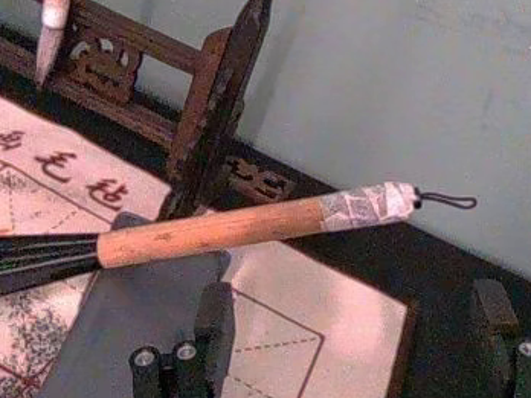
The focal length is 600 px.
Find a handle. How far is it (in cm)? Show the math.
Pixel: (388, 202)
Edge pixels: (97, 253), (418, 197)
Span in the image = √((418 − 97)² + (253 − 197)²) = 326 px
Actual span ≈ 11.5 cm
Depth = focal length × actual span / span in the image = 600 × 11.5 / 326 = 21.2 cm
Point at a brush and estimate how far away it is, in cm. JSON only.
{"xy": [57, 3], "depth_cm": 30.3}
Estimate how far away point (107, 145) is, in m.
0.387
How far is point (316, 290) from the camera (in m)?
0.343
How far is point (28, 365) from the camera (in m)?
0.244
